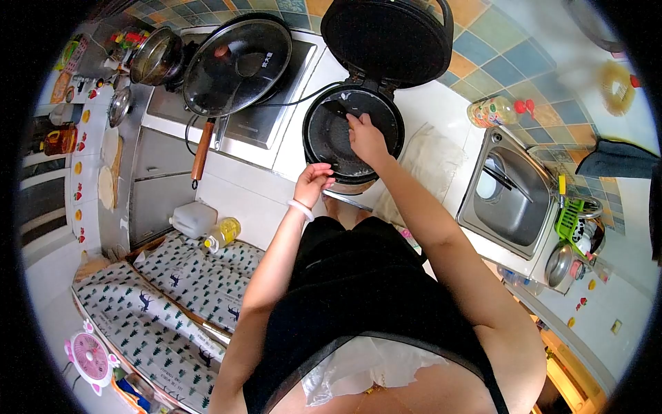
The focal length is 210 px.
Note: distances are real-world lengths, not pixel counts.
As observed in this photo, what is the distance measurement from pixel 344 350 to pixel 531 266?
1043 millimetres

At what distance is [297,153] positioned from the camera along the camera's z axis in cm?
60.6

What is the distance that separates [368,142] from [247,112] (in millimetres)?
412

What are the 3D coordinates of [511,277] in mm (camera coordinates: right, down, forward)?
(1314, 503, 1188)

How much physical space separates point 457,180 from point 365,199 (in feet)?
1.040

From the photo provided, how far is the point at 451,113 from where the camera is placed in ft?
1.918

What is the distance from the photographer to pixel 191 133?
0.570 m

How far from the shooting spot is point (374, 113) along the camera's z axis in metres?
0.544

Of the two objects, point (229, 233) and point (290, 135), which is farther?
point (229, 233)

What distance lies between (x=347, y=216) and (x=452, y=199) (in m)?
0.724

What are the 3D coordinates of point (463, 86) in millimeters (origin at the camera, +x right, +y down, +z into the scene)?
(383, -398, 500)

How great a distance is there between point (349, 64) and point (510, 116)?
1.560 feet

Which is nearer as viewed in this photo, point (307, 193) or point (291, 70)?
point (307, 193)

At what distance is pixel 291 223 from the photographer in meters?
0.402

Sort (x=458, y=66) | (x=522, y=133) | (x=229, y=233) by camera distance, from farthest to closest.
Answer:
1. (x=229, y=233)
2. (x=522, y=133)
3. (x=458, y=66)

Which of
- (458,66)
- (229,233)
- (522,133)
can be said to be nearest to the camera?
(458,66)

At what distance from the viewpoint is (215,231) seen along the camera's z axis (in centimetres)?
109.4

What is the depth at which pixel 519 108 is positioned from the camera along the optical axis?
1.160 feet

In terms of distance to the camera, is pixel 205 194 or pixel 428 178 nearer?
pixel 428 178

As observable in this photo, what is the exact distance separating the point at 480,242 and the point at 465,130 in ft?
1.347

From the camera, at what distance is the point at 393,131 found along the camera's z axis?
54.9cm

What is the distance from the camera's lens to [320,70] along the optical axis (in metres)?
0.551

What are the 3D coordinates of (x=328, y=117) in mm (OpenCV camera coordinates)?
(-36, -268, 553)
